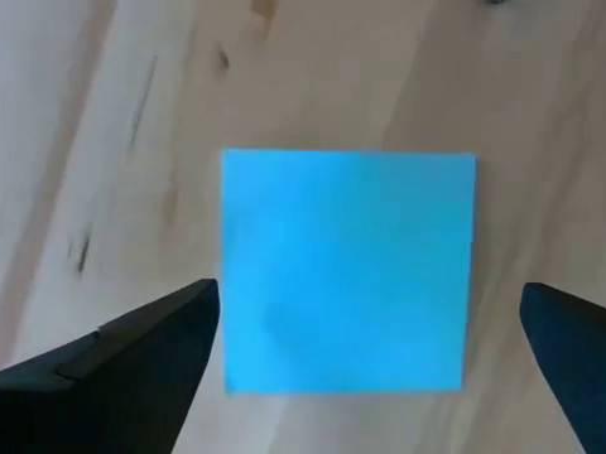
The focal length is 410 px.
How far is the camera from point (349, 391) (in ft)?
0.432

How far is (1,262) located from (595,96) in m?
0.196

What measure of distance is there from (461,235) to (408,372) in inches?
1.89

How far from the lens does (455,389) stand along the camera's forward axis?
0.434 feet

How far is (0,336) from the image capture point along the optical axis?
0.456 feet

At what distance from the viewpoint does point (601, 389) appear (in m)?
0.074

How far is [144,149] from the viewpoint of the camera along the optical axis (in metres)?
0.130

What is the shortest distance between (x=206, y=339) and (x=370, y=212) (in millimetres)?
59

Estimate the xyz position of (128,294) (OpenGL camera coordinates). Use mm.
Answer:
(-55, -22, -136)

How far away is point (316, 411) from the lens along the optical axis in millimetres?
138

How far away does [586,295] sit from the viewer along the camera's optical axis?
0.427 ft

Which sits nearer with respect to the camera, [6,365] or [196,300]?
[196,300]

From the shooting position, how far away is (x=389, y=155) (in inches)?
4.78

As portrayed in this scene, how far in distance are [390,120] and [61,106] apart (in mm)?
100

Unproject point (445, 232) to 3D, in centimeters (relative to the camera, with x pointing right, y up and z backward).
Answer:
(4.5, -0.2, -12.4)

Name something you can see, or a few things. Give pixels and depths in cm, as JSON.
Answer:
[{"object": "light-blue square notepad", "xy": [346, 270], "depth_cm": 12.7}]

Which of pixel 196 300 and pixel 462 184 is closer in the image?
pixel 196 300
